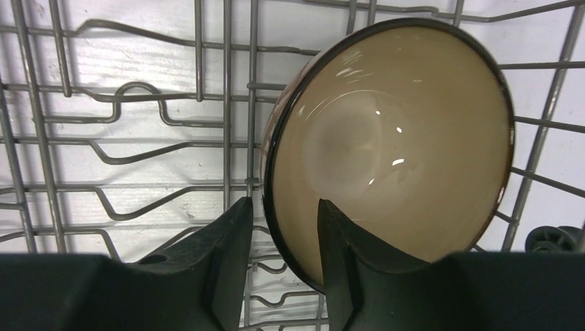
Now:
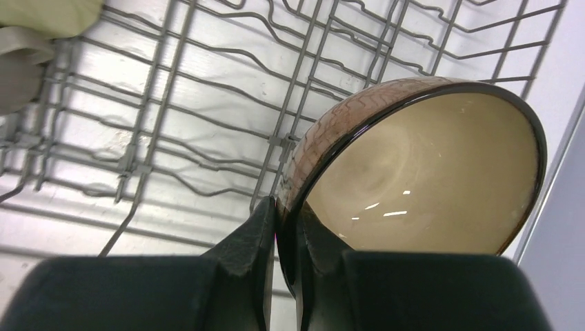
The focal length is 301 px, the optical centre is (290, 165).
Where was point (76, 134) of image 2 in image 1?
out of view
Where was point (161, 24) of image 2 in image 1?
[14, 180]
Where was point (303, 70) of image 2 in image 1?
[238, 173]
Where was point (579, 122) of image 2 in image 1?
out of view
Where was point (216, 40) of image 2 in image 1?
[100, 174]
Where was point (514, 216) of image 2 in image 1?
moved
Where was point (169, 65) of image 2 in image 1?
[49, 224]
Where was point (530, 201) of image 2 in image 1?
moved
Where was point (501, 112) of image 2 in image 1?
moved
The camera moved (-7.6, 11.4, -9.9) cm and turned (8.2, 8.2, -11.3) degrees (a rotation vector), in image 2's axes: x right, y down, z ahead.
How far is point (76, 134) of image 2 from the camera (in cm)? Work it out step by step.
Same point in image 1: out of view, so can't triangulate
Estimated depth ≈ 24.5 cm
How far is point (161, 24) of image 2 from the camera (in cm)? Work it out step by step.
Same point in image 1: (14, 180)
Lens distortion: small
With the camera's turn undone = (14, 180) rotated by (-8.2, -8.2, 11.3) degrees = (-81, 161)
Shift in x = -81 - 161 = -242 px
Pixels from centre = -81 - 290 = -371 px
Depth = (focal length * move right - pixels from centre * move ahead) / shift = (301 * (-7.6) - (-371) * (-9.9)) / (-242) = (-2287.6 - 3672.9) / (-242) = -5960.5 / (-242) = 24.6 cm
